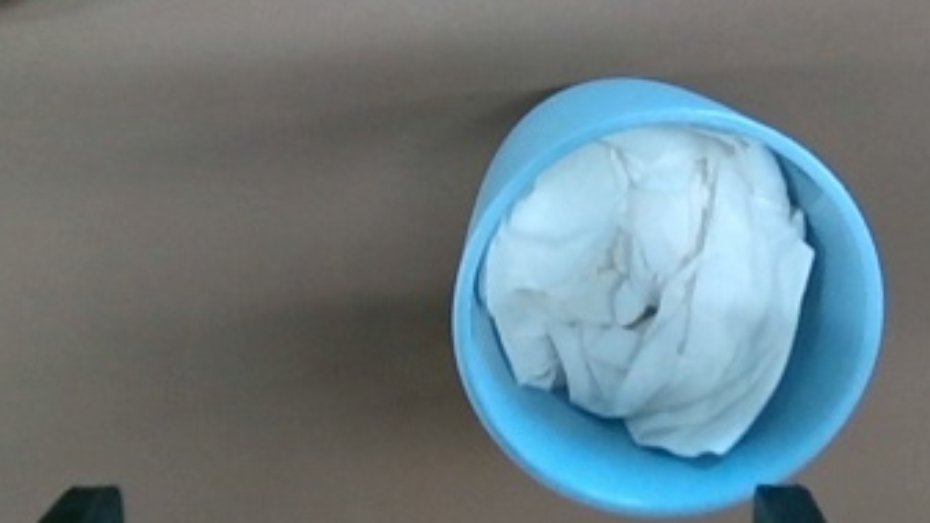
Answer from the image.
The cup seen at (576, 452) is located 5.6 cm from the end effector's fingertips.
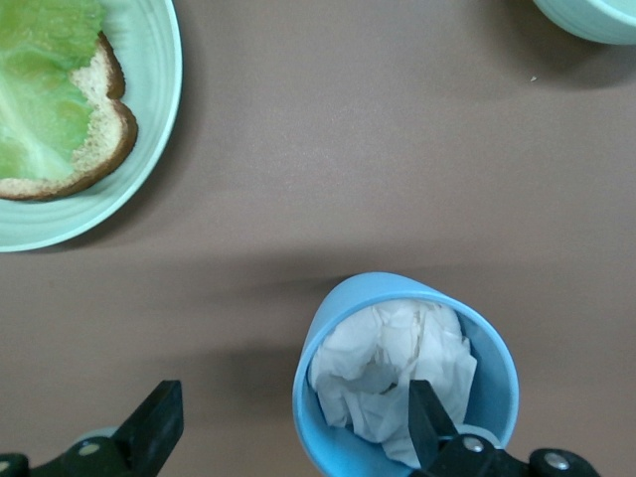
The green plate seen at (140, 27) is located 21.0 cm from the end effector's fingertips.
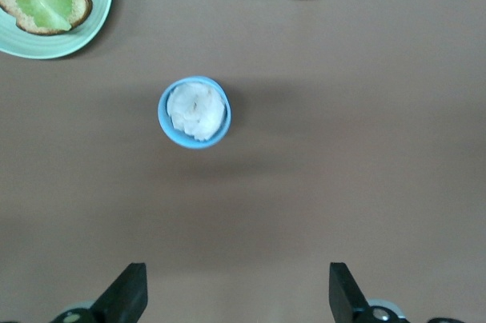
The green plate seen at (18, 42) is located 40.7 cm from the end effector's fingertips.
